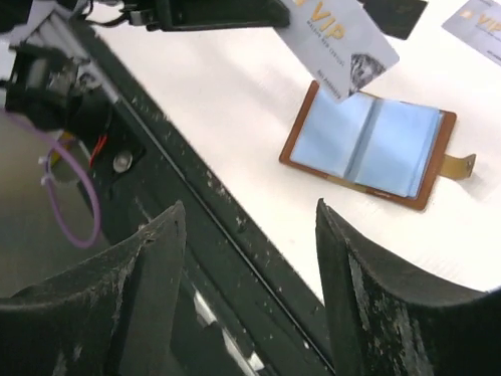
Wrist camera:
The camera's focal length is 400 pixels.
Prompt: The dark card @ (x=392, y=12) or the whitish credit card @ (x=336, y=15): which one is nearer the fingertips?
[A] the dark card [B] the whitish credit card
Response: B

